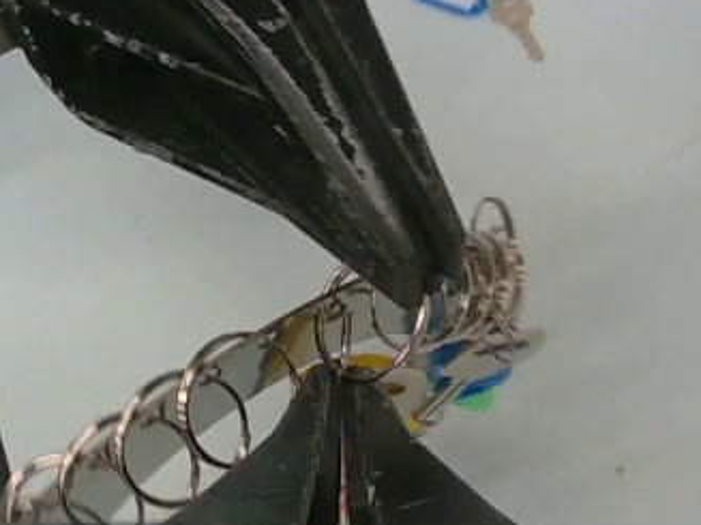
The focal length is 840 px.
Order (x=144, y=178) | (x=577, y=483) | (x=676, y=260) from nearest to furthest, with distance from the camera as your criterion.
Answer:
(x=577, y=483) → (x=676, y=260) → (x=144, y=178)

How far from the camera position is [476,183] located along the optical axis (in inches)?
17.44

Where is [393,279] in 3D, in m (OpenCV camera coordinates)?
(0.007, 0.003, 0.133)

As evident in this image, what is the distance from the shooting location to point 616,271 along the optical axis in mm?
416

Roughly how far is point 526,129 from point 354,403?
1.197ft

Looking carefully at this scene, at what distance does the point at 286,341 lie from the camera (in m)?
0.164

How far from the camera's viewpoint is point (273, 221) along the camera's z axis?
17.10 inches

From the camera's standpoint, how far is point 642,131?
0.457 metres

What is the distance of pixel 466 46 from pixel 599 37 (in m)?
0.078

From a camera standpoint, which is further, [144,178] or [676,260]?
[144,178]

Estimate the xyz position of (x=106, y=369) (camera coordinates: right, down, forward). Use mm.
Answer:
(-116, 51, 397)

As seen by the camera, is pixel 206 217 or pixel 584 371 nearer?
pixel 584 371

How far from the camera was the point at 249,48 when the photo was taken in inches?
4.54

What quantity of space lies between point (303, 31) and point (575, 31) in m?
0.416

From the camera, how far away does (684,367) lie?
391 mm

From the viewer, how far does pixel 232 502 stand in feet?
0.278

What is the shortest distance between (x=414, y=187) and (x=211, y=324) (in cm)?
29.9

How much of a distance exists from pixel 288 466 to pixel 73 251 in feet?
1.185

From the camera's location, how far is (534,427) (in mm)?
378

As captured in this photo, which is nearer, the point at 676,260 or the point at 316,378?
the point at 316,378

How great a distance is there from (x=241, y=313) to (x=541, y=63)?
0.225 meters

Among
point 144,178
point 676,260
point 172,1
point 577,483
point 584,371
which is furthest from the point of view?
point 144,178

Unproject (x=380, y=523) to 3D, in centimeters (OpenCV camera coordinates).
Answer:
(0.3, 2.5, 7.8)
